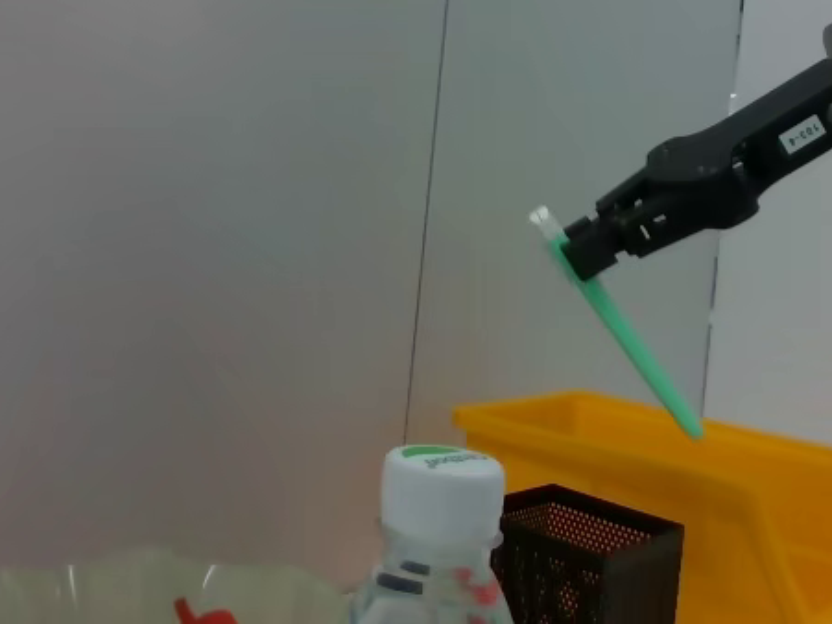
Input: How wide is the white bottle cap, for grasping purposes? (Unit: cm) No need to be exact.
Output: 3cm
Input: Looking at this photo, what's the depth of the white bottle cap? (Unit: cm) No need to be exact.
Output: 28cm
